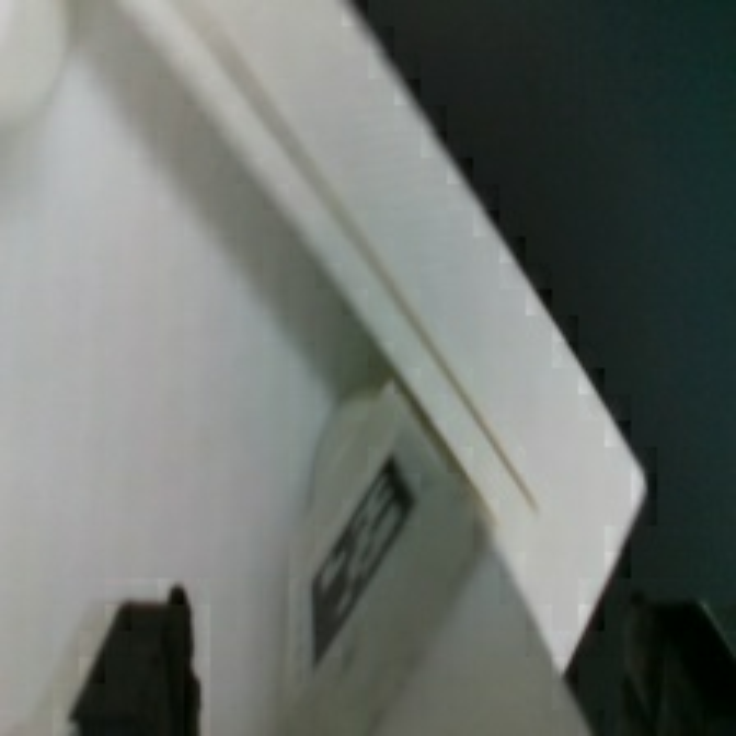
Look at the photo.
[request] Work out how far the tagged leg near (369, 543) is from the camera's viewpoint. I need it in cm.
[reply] roughly 8.5 centimeters
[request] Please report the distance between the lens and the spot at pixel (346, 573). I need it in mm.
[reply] roughly 87 millimeters
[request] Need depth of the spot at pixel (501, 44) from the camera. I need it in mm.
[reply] roughly 141 millimeters
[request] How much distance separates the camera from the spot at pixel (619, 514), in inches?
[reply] roughly 4.8 inches
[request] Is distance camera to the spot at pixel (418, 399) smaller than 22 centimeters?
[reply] yes
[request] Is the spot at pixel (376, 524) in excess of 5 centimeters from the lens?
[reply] yes
